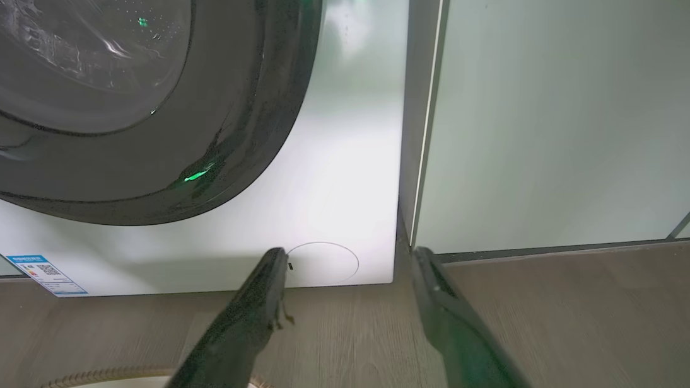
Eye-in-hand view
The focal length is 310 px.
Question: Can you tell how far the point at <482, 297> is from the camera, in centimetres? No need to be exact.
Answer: 51 cm

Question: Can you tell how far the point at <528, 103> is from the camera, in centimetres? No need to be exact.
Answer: 33 cm

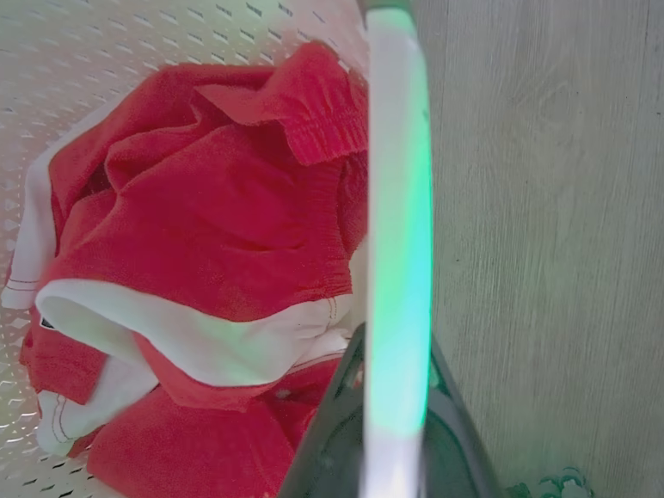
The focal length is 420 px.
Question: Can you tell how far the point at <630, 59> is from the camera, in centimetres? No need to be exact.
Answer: 38 cm

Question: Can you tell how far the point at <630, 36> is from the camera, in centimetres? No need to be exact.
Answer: 38 cm

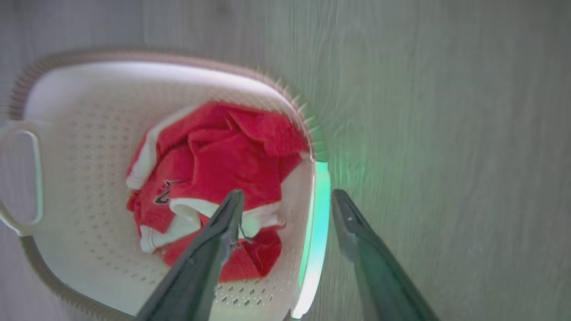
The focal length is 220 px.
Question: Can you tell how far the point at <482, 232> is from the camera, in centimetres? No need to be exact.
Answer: 26 cm

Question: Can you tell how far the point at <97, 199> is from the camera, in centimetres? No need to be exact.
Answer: 27 cm

